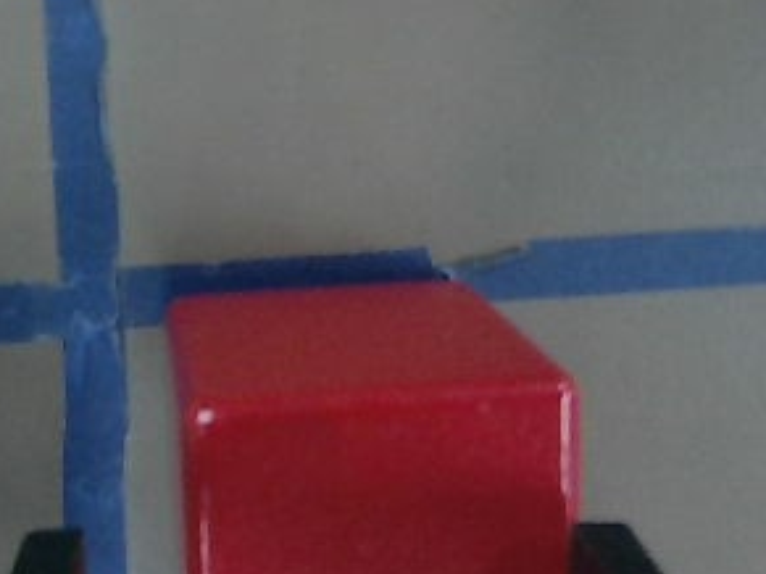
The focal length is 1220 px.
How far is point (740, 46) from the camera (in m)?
0.197
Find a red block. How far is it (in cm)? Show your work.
Position in the image: (375, 433)
Opposite edges: (188, 534), (574, 509)
Apparent size = √((574 - 188)² + (534 - 509)²) = 387 px
Actual size ≈ 4.8 cm
Distance = focal length × actual size / apparent size = 1220 × 4.8 / 387 = 15.1 cm
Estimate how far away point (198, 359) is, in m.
0.163
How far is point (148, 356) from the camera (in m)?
0.194
